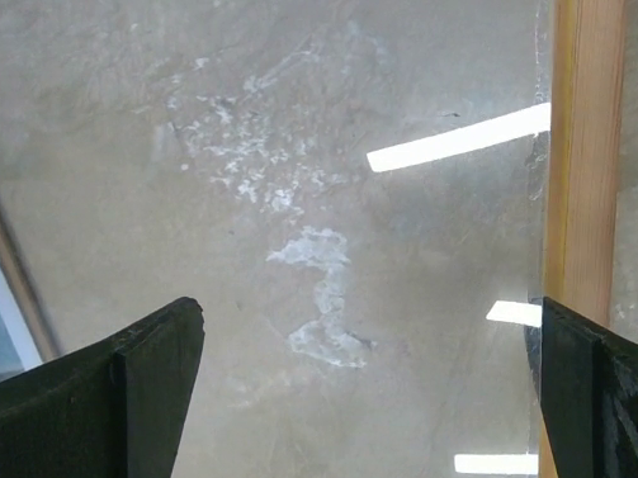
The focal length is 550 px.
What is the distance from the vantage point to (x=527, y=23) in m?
0.172

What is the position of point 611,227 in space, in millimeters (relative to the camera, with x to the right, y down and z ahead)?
(97, -4, 174)

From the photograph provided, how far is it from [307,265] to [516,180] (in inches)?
3.37

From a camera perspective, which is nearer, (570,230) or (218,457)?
(570,230)

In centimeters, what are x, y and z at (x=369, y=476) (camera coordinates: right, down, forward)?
(2.2, 10.3, 23.5)

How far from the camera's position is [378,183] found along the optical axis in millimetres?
201

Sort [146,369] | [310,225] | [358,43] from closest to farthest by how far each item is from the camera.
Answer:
[146,369] → [358,43] → [310,225]

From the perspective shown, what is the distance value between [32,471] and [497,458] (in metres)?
0.184

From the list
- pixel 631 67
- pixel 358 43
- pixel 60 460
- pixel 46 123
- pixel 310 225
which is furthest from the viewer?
pixel 46 123

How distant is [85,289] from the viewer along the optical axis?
25.7 cm

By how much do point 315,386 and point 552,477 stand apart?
0.331 ft

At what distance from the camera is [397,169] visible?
0.197 m

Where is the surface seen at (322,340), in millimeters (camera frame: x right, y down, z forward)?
(2, 42, 225)

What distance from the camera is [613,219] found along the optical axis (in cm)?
17.4

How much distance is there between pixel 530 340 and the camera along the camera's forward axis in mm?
197

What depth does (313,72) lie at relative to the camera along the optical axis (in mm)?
198

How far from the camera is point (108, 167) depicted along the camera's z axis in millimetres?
236

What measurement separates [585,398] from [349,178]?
0.121 meters

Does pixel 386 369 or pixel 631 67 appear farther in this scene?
pixel 386 369

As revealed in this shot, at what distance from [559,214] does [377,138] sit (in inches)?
2.69

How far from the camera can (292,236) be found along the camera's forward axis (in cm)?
21.8

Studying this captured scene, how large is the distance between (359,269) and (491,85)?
82mm

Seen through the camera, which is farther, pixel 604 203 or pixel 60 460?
pixel 604 203
